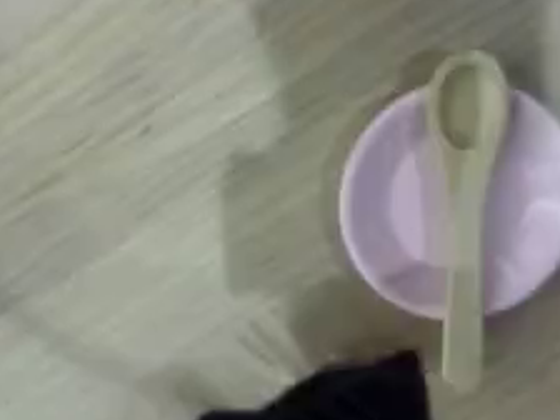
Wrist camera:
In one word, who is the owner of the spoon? Indeterminable
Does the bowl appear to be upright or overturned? Upright
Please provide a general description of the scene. A light pink bowl rests on a pale surface with a wood-grain appearance, and a beige spoon lies across the top of it. A dark object intrudes at the bottom edge of the view, and soft shadows fall across the surface.
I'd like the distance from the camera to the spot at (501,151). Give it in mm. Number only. 288
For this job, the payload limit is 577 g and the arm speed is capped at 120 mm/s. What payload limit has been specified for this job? 577 g
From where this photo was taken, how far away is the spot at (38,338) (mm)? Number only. 313
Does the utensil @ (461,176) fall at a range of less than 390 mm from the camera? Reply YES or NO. YES.
